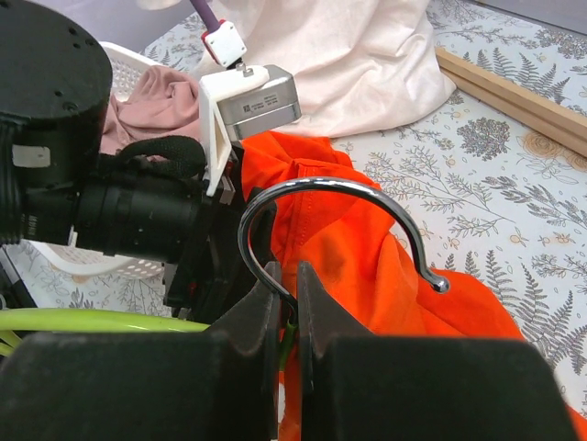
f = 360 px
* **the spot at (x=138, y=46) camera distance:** 26 in
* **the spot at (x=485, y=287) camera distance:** 12 in
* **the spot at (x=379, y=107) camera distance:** 17 in
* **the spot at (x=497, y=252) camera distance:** 14 in
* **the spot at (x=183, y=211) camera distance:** 8 in
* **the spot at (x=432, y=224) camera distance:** 15 in
